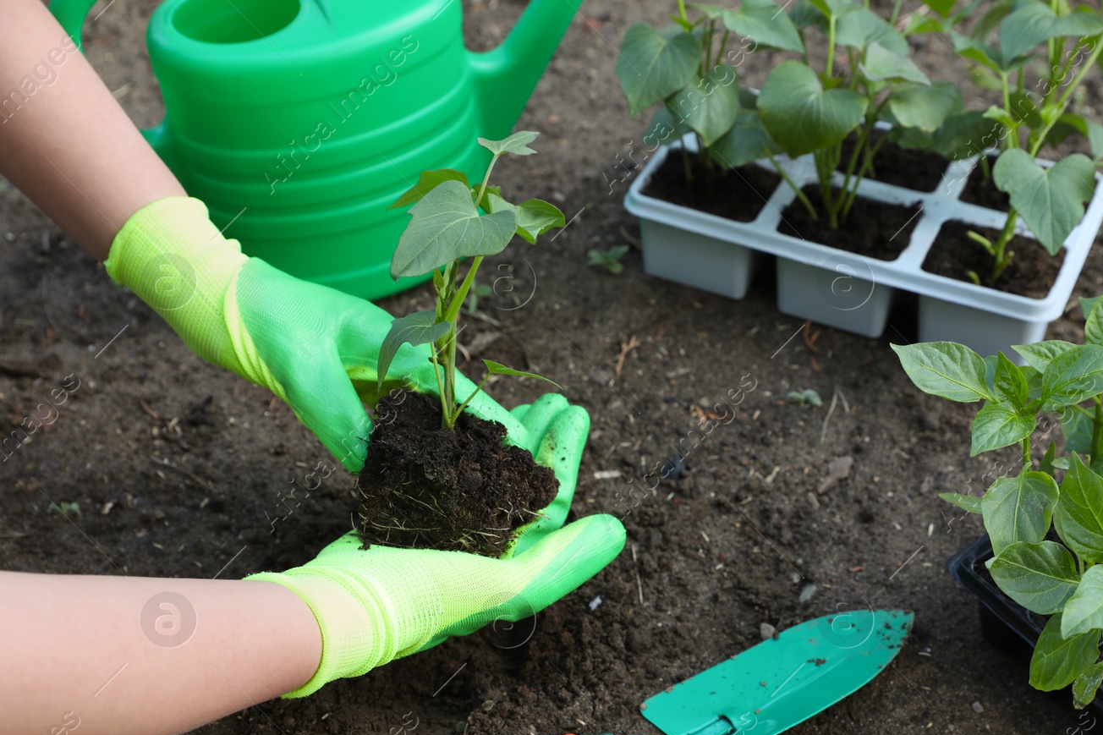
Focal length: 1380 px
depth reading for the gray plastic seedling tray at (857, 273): 25.7 in
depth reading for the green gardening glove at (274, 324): 21.5 in
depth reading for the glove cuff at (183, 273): 22.0 in
